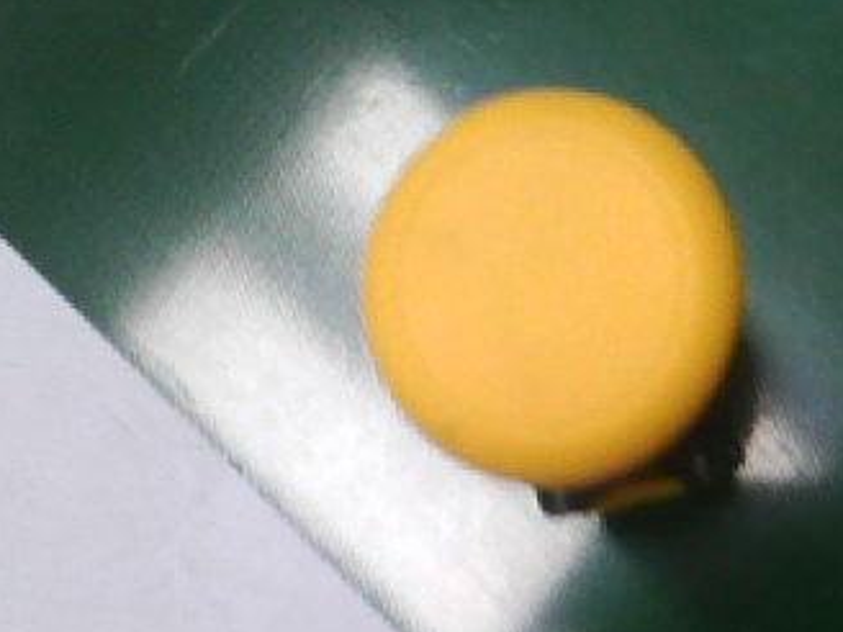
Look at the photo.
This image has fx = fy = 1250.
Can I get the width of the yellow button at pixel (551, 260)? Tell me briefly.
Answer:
Close to 2.8 centimetres.
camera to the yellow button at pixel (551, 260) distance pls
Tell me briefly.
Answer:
Maybe 9.0 centimetres.
